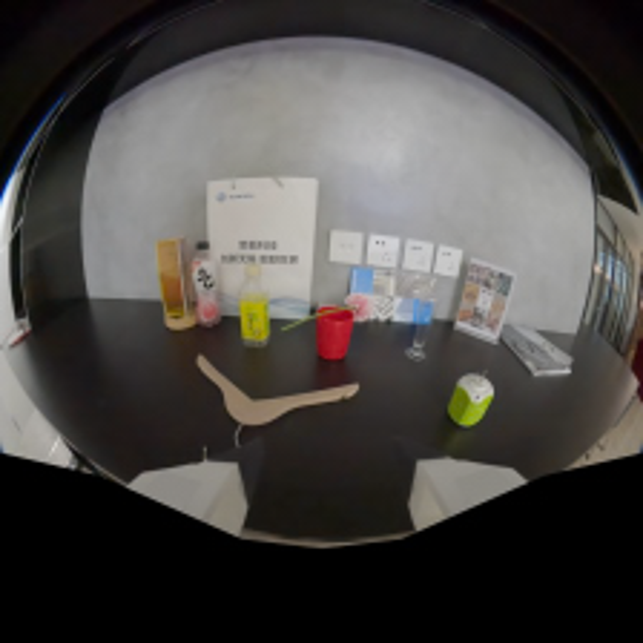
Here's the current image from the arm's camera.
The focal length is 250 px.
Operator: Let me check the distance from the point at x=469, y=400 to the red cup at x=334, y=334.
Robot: Roughly 0.261 m.
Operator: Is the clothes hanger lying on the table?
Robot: Yes, the hanger is lying flat on the dark tabletop.
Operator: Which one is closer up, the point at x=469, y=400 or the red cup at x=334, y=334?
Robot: The point at x=469, y=400.
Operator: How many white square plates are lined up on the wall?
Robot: Four
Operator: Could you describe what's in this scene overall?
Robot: A dark tabletop stands against a plain gray wall, seen through a wide fisheye lens. Bottles, a cup, a clothes hanger, a small green and white object and some printed items are spread across it. A large white sheet or bag with printed writing stands at the back, and two pale gripper fingers show at the bottom.
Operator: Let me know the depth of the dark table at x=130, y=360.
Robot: Roughly 0.418 m.
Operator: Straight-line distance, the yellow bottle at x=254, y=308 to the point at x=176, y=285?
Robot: Roughly 0.234 m.
